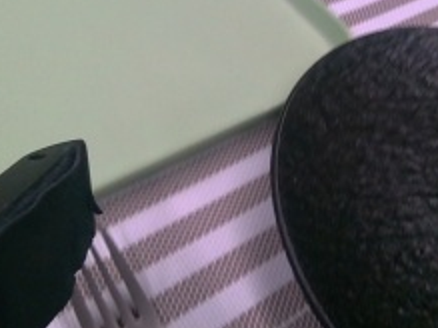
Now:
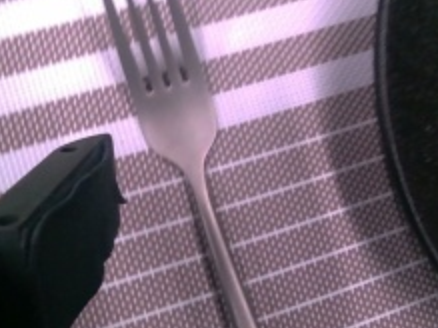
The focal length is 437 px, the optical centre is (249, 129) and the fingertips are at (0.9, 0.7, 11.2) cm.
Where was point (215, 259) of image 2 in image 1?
out of view
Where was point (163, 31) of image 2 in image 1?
[111, 282]
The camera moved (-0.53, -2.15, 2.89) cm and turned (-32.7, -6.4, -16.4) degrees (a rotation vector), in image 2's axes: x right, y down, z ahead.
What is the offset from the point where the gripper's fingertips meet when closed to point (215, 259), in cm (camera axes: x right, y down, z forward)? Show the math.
In image 1: out of view, so can't triangulate
Depth by eye ≈ 13.9 cm
Right of the camera = (x - centre x) · depth / focal length = (215 - 249) · 13.9 / 437 = -1.1 cm
Down from the camera = (y - centre y) · depth / focal length = (259 - 129) · 13.9 / 437 = 4.1 cm
Offset = (right, down, depth) - fingertips = (-1.1, 4.1, 13.9) - (0.9, 0.7, 11.2) = (-2.0, 3.4, 2.7) cm
Between the fingers? no
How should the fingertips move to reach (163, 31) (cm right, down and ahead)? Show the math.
In image 1: (111, 282)
Lens distortion: small
Without the rotation = (111, 282) rotated by (32.7, 6.4, 16.4) degrees = (164, -10)
Disparity in y = -10 - 31 = -41 px
Pixels from centre = -10 - 129 = -139 px
Depth = (focal length · move down - pixels from centre · move ahead) / disparity = (437 · (-2.15) - (-139) · 2.89) / (-41) = (-939.55 - (-401.71)) / (-41) = -537.84 / (-41) = 13.1 cm
Right of the camera = (x - centre x) · depth / focal length = (163 - 249) · 13.1 / 437 = -2.6 cm
Down from the camera = (y - centre y) · depth / focal length = (31 - 129) · 13.1 / 437 = -2.9 cm
Offset = (right, down, depth) - fingertips = (-2.6, -2.9, 13.1) - (0.9, 0.7, 11.2) = (-3.5, -3.6, 1.9) cm
Between the fingers? no
